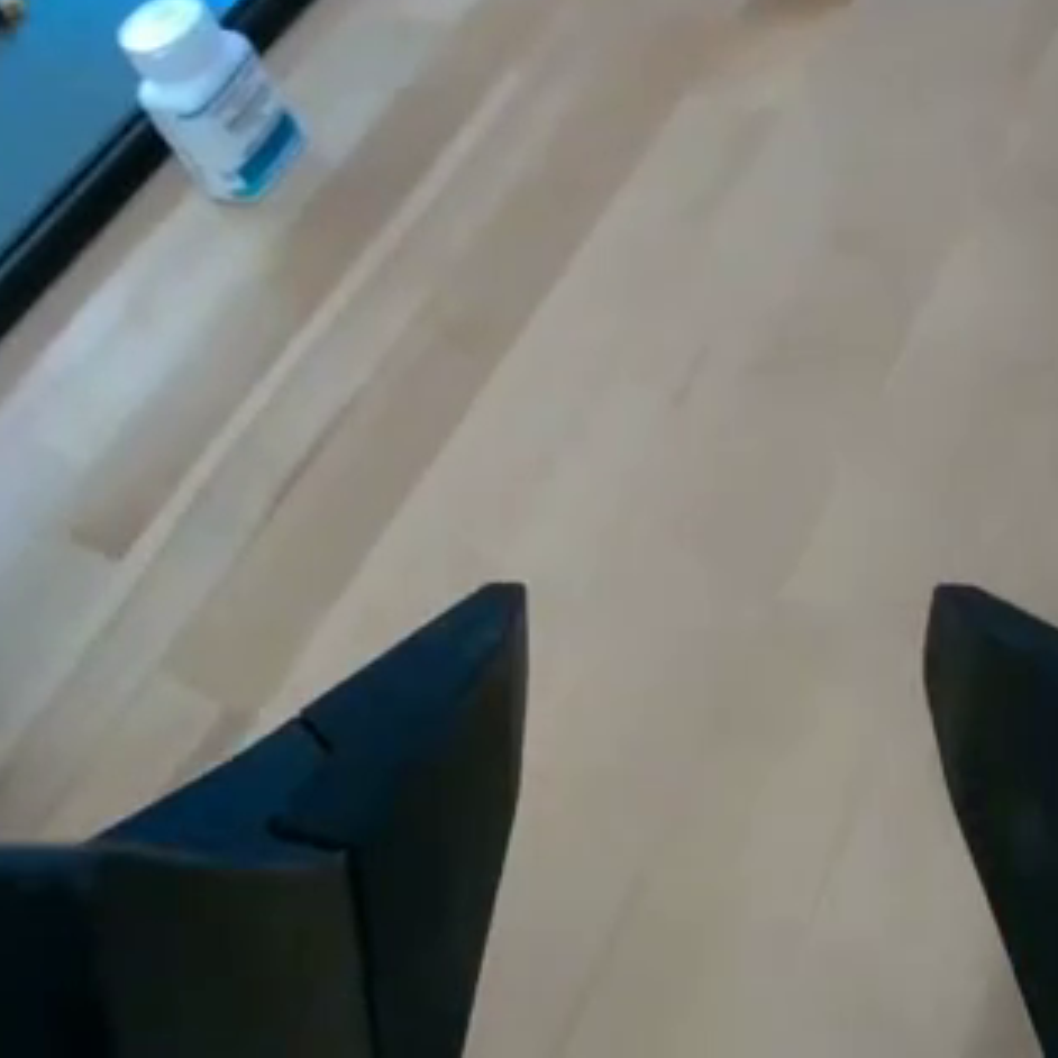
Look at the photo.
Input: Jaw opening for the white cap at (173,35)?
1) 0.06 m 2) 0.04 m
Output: 2
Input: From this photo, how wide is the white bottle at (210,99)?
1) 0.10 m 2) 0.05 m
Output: 2
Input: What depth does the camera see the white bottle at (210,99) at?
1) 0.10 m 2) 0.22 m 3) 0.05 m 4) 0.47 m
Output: 4
